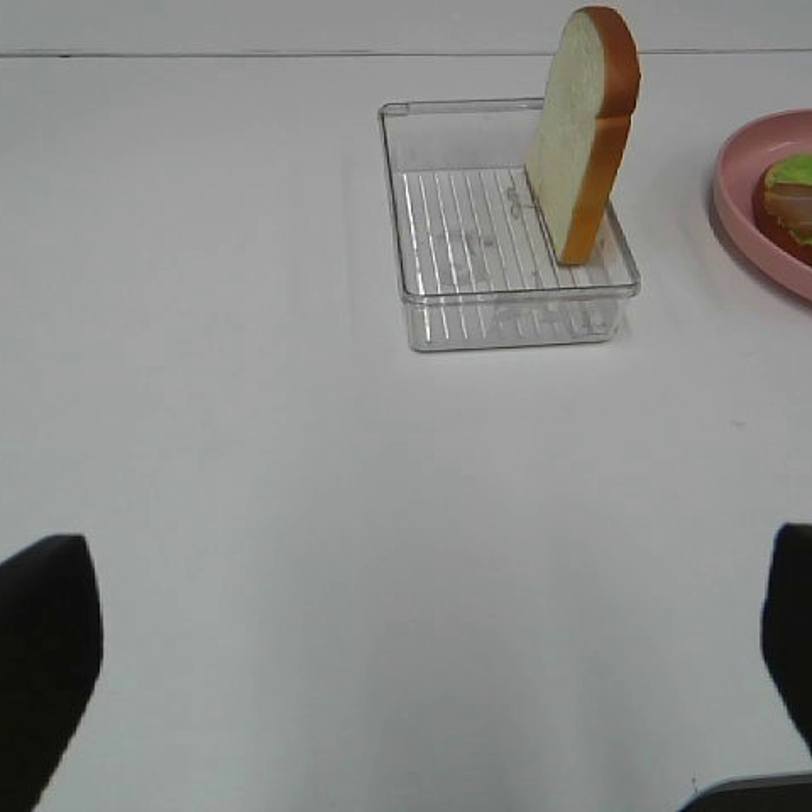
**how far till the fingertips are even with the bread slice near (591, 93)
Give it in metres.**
About 0.386 metres.

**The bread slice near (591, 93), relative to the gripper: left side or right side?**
Right.

